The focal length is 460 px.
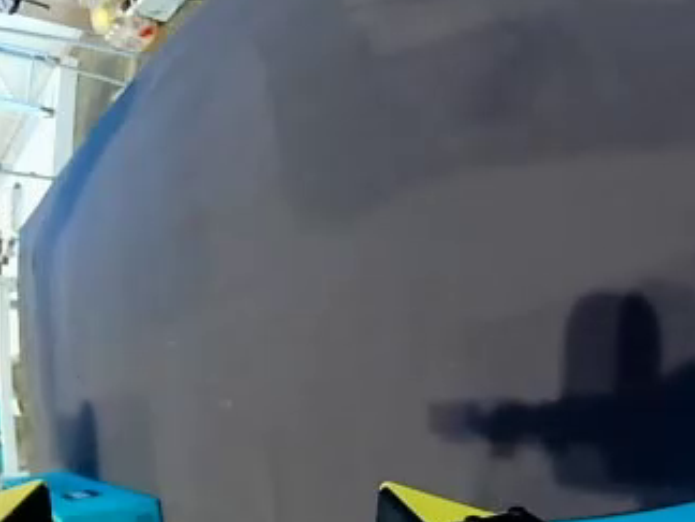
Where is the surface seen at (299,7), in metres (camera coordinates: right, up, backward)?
(-0.033, 0.275, -0.438)

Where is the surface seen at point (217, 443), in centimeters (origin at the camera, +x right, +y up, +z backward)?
(-13.0, -19.1, -43.2)

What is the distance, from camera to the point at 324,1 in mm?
417

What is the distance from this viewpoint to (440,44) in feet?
1.120

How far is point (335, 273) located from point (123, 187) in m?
0.424

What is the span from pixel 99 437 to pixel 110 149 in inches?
18.98

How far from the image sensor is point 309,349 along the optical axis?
0.383 meters

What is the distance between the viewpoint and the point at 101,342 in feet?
2.009

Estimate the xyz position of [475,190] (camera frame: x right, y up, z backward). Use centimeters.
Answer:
(9.3, 5.1, -31.6)

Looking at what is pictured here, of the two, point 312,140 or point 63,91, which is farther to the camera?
point 63,91

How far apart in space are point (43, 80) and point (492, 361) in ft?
12.680

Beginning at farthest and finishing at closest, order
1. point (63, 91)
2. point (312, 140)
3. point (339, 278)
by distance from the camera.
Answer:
point (63, 91) → point (312, 140) → point (339, 278)

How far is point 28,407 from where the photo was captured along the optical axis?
0.832 metres

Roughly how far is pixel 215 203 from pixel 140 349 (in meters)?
0.230

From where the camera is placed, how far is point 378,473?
0.325m

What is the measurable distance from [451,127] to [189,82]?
1.231 feet

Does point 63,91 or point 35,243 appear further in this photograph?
point 63,91

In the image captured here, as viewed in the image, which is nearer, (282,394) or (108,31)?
(282,394)

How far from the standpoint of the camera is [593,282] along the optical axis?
260mm

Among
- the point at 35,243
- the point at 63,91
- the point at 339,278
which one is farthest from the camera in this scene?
the point at 63,91

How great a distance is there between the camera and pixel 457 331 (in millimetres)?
311

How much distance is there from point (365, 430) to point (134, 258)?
1.358 ft

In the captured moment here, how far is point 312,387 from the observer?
37.5cm
